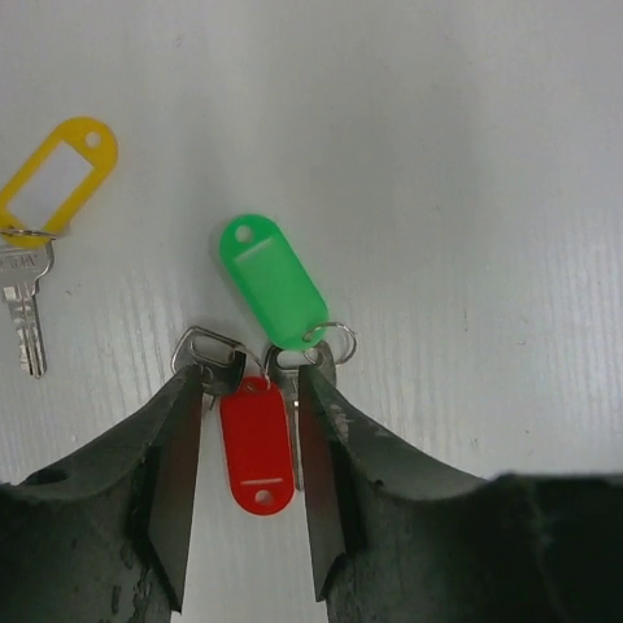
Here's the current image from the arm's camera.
Q: To crop the red-tagged key located at [255, 422] out of the photo while keeping the green-tagged key located at [275, 284], which edge should you trim from: top or bottom?
A: bottom
Q: If a level laser beam moves downward across the image from its top, which of the red-tagged key located at [255, 422] or the green-tagged key located at [275, 284] does it cross first?
A: the green-tagged key
